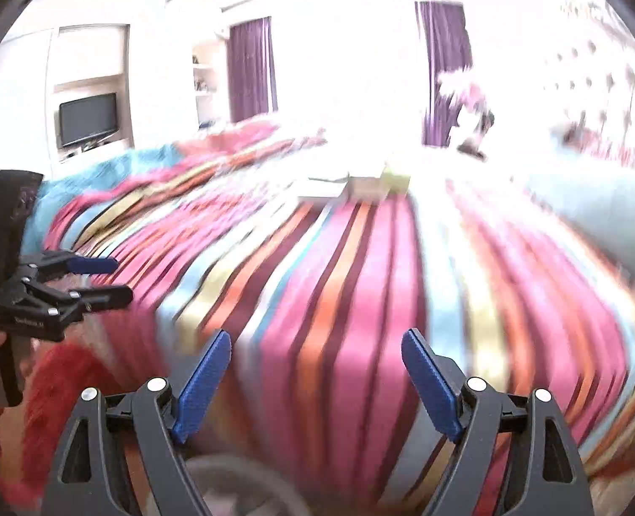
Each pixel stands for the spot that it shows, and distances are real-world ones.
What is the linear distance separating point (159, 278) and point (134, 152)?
0.593m

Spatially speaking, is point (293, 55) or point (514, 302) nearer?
point (514, 302)

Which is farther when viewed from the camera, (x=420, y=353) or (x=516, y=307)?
(x=516, y=307)

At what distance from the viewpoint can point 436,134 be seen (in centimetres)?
242.0

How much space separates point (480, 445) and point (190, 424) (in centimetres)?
8.7

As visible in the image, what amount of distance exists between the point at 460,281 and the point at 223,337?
0.845ft

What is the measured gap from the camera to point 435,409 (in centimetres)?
7.3

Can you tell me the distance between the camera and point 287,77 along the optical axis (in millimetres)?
2747

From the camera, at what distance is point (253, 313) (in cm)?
23.6

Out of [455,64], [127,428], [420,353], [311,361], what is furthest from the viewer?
[455,64]

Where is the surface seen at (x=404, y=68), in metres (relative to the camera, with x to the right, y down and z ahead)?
(1.031, -2.273, 2.362)

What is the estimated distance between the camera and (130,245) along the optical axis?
0.385 m

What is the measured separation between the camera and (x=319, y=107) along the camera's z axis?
2840 mm

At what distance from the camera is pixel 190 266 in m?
0.313

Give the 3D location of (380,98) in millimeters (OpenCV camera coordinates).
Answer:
(746, -1911, 2615)

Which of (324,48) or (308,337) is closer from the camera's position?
(308,337)

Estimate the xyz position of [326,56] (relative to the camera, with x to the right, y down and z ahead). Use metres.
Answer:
(0.114, -2.518, 2.512)

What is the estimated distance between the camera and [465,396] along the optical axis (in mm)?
66

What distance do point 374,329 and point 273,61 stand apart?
11.715ft

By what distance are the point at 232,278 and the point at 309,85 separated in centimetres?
329.5

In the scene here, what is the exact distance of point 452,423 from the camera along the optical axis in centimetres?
6.0

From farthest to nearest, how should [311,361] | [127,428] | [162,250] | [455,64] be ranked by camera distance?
[455,64]
[162,250]
[311,361]
[127,428]

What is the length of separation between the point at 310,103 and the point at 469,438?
343.0 cm
